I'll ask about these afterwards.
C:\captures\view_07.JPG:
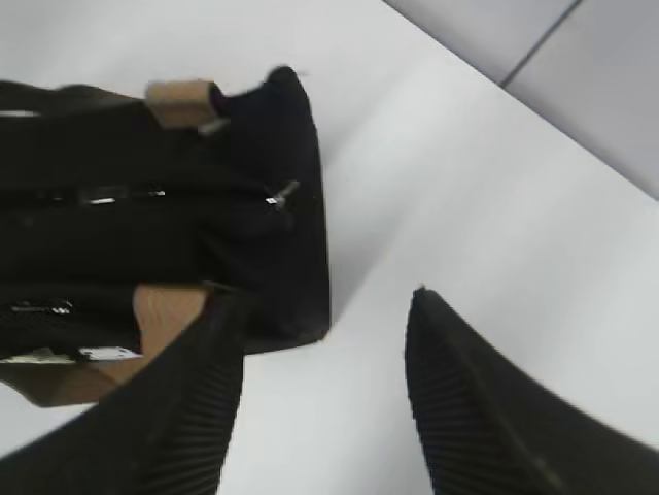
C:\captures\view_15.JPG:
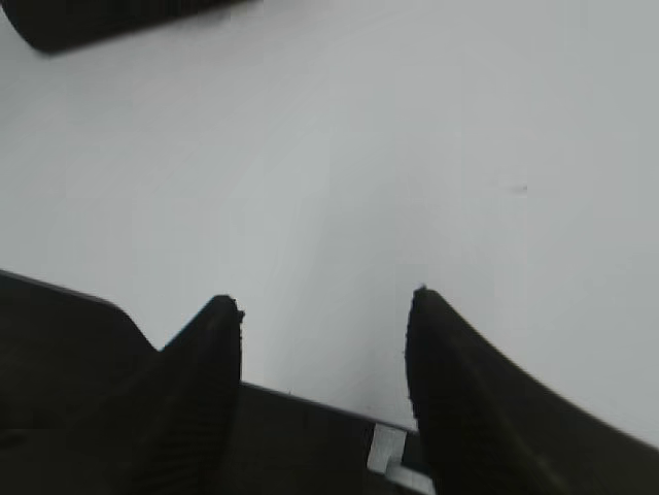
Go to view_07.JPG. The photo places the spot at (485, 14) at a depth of 39.5 centimetres.
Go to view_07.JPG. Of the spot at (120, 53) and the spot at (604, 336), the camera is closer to the spot at (604, 336).
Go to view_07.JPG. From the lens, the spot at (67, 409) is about 37.0 centimetres away.
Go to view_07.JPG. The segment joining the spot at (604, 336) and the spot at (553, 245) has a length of 7.2 centimetres.
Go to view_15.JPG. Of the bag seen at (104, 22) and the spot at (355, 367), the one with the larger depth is the bag seen at (104, 22).
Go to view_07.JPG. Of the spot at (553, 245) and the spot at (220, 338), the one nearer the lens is the spot at (220, 338).
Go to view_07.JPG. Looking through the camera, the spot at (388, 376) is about 36.4 centimetres away.
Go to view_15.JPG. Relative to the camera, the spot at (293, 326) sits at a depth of 32.0 centimetres.
